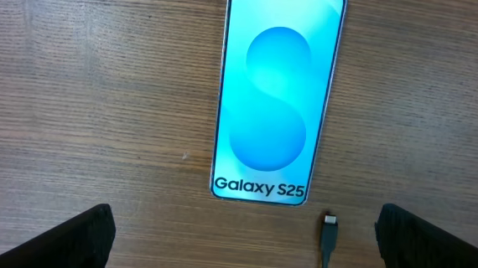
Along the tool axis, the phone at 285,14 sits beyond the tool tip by 4.2 inches.
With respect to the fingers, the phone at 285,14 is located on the right.
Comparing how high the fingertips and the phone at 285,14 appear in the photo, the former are lower.
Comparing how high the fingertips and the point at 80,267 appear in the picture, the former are higher.
